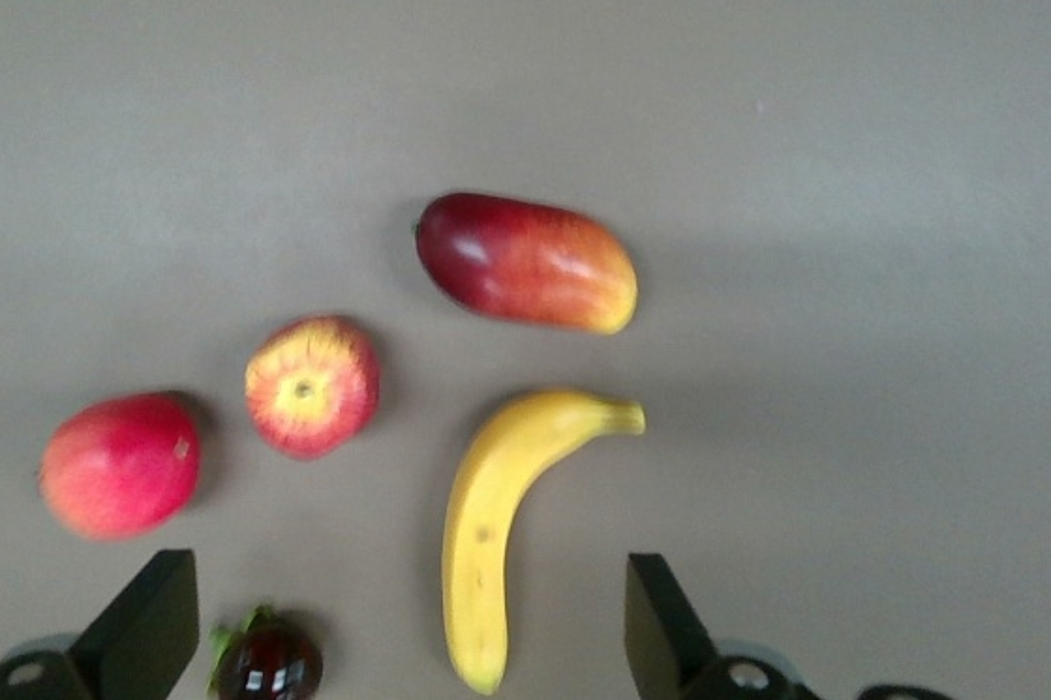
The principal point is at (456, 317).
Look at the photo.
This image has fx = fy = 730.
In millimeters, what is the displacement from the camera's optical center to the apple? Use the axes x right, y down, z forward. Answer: -74, 33, 364
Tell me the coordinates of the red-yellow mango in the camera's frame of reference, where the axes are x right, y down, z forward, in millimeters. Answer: 35, -30, 363
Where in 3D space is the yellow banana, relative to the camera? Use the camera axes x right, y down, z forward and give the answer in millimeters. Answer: 24, 110, 400
